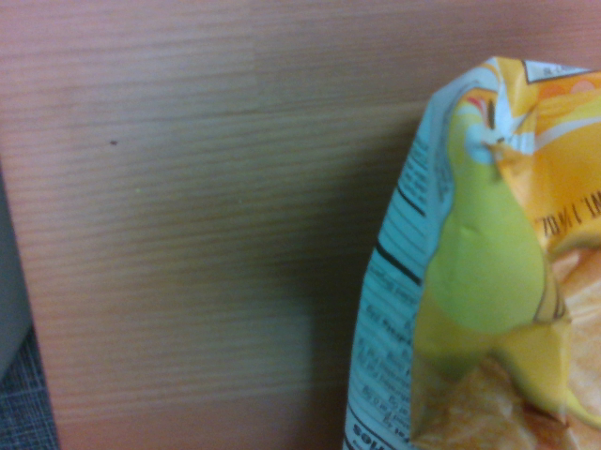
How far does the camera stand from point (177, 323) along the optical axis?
163 millimetres

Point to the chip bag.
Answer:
[488, 280]

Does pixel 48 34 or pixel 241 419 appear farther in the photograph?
pixel 241 419

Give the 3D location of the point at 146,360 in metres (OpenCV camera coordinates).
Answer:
(-0.045, 0.041, 0.165)

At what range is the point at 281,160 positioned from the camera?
15.5 cm

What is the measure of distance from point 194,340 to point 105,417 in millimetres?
35

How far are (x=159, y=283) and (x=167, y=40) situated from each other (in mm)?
65

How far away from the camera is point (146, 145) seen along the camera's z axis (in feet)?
0.491

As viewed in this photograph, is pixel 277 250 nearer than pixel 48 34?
No

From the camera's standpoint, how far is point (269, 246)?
160 mm

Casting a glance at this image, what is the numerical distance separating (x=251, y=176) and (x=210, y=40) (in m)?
0.036

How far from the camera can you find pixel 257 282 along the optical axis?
0.533 feet

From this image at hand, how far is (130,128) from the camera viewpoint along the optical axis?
148mm

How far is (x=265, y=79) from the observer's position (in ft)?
0.488

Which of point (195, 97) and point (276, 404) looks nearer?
point (195, 97)

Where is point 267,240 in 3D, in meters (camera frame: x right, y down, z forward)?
(-0.010, 0.006, 0.160)

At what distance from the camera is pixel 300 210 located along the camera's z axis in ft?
0.520
